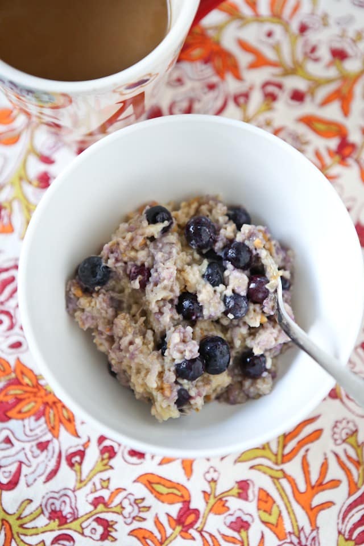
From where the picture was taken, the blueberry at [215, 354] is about 0.301 m away.
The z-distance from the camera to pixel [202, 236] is 0.313 m.
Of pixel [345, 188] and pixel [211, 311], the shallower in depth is pixel [211, 311].
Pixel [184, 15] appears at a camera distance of 0.301 m.
